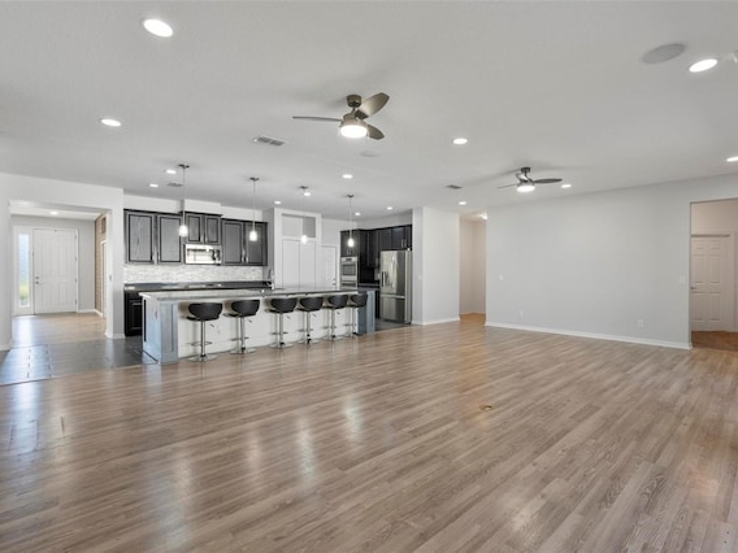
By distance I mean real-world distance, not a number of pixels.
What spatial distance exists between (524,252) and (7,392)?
28.6 ft

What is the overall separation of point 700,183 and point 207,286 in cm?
968

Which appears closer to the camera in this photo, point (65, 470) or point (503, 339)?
point (65, 470)

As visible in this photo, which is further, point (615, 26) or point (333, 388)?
point (333, 388)

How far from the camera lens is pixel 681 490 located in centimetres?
226

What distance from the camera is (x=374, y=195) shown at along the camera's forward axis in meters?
7.93

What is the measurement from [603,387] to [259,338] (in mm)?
5077

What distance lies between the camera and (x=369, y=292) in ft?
25.9

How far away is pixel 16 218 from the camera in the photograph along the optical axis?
10682 mm

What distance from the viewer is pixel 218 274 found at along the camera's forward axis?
9.41 meters

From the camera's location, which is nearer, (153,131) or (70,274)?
(153,131)

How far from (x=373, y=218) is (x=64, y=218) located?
8.67 meters

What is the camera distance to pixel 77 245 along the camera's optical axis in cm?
1140

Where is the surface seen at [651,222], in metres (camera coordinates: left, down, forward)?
(-5.13, -0.98, 6.68)

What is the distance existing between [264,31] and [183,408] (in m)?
3.27

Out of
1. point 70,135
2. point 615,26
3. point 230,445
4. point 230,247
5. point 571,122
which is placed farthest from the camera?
point 230,247

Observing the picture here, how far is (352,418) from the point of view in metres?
3.43

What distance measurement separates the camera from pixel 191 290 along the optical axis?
26.4 ft

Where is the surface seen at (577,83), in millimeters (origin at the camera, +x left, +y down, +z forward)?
(-1725, -1592, 3070)

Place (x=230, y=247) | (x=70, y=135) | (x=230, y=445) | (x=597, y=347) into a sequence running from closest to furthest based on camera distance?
(x=230, y=445) → (x=70, y=135) → (x=597, y=347) → (x=230, y=247)

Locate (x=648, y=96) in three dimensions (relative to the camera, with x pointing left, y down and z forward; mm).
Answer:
(-2489, -1597, 3271)

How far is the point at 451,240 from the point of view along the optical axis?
10.0m

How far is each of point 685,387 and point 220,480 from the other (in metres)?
4.91
